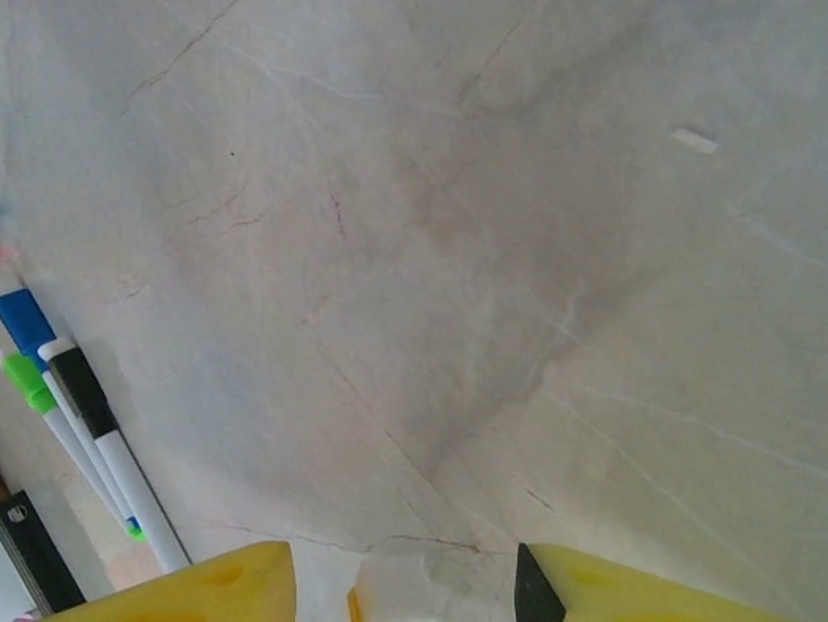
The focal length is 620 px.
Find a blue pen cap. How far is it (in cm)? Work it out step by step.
Pixel: (16, 307)
Opposite edges: (11, 339), (45, 318)
Size in the image = sqrt((45 - 11)^2 + (339 - 318)^2) = 40 px
Real size: about 1.5 cm
Depth = focal length * real size / size in the image = 620 * 1.5 / 40 = 23.2 cm
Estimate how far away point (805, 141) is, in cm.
6.3
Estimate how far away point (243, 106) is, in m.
0.12
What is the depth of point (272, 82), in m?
0.11
